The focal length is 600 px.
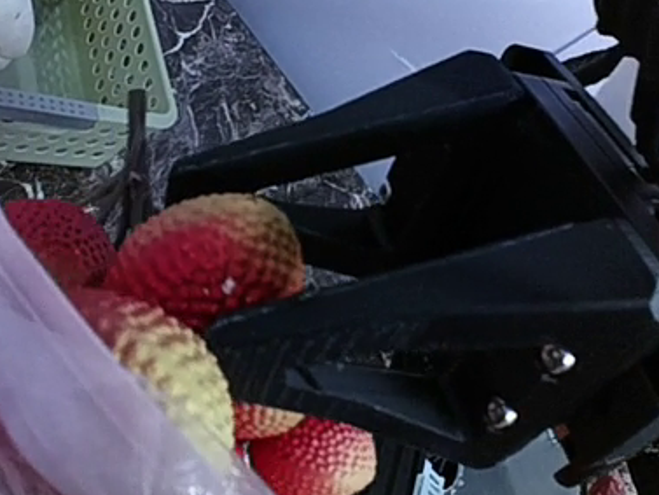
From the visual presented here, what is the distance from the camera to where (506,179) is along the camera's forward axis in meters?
0.14

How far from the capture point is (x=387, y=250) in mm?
154

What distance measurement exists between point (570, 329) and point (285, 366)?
48mm

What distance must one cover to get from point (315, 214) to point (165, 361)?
0.227 ft

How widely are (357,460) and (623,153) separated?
0.306 feet

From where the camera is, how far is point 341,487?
134mm

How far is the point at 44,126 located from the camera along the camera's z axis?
0.32 m

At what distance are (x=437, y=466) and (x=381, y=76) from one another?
460mm

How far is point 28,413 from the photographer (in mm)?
82

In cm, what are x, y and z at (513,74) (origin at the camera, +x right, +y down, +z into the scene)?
(4.3, -4.0, 13.0)

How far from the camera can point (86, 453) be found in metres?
0.08

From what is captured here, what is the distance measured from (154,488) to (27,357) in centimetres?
2.7

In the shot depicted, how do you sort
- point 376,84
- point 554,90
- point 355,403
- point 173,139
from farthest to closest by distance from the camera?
point 376,84 → point 173,139 → point 554,90 → point 355,403

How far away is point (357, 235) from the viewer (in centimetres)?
15.3

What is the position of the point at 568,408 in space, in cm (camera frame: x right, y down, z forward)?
(4.8, 3.3, 11.3)

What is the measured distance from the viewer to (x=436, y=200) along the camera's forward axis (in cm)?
14.2

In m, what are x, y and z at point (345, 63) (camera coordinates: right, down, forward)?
(0.020, -0.227, 0.720)

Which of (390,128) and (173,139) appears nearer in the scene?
(390,128)

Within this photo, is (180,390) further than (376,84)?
No

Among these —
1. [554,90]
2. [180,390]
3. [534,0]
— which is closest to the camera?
[180,390]

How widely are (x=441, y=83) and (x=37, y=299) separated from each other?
93 millimetres

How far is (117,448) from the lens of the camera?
3.20 inches

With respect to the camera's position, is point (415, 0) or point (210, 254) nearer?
point (210, 254)
